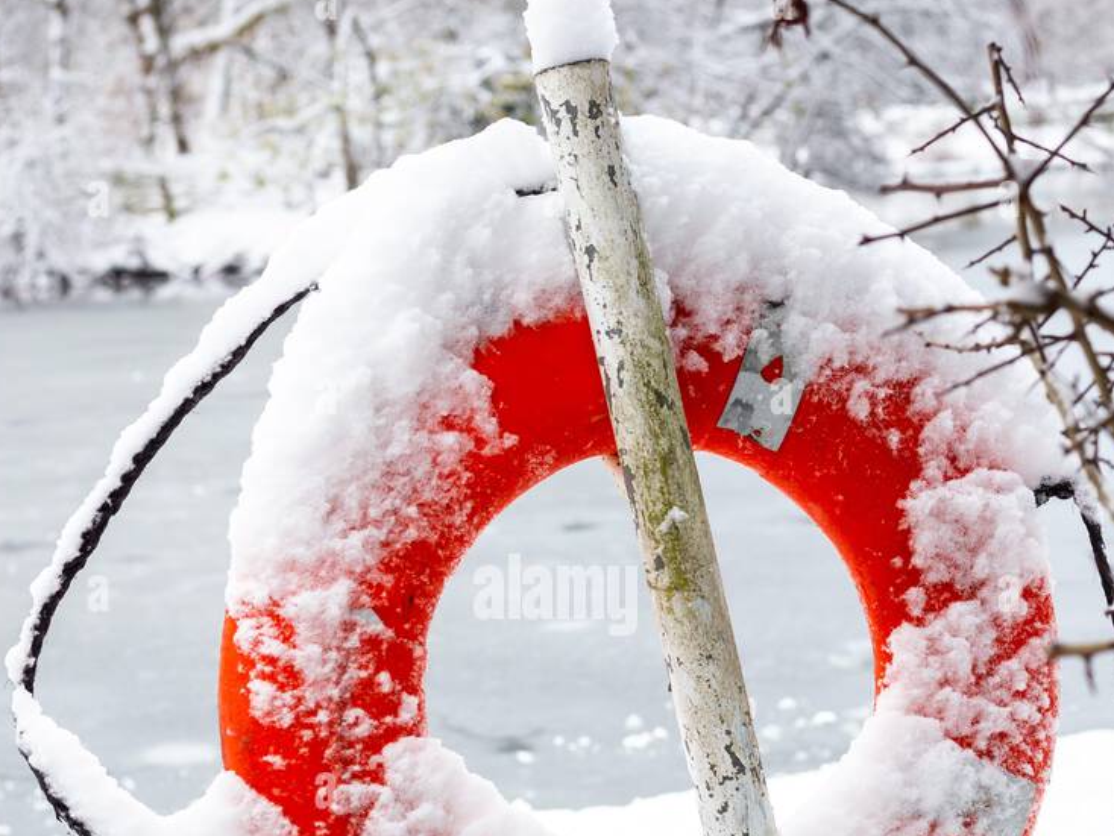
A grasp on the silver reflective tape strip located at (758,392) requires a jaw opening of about 0.06 m.
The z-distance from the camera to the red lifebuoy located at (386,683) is 2.03 m.
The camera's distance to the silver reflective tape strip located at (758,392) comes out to 2.10 m.
